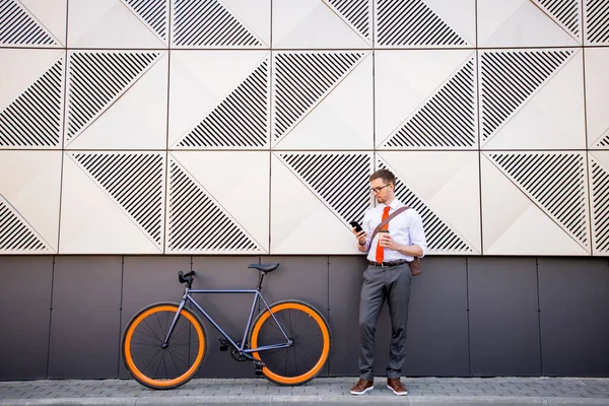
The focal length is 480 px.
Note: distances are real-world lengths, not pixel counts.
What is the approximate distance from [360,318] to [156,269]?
8.52 ft

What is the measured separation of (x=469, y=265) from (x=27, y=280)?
217 inches

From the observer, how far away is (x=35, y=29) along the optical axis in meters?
6.24

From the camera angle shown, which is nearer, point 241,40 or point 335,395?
point 335,395

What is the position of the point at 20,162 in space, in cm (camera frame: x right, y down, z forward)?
(-358, -51, 608)

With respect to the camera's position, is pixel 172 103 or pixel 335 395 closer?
pixel 335 395

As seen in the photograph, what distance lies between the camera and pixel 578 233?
5.96m

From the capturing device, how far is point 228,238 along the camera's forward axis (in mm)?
6023

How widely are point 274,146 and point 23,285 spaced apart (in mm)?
3573

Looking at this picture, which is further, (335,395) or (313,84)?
(313,84)

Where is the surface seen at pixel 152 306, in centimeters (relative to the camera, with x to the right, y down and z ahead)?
(-174, 118, 553)

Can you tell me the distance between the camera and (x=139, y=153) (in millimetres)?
6117

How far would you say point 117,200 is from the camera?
239 inches

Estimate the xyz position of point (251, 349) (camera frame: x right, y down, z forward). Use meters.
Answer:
(-0.61, 1.69, 5.56)

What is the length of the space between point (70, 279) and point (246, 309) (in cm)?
223

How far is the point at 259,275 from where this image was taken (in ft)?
19.7

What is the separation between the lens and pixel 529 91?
613 cm

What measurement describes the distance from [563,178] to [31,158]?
668 centimetres

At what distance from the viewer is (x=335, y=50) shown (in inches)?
245

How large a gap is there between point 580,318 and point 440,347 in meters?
1.76

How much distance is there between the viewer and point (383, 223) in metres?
5.46
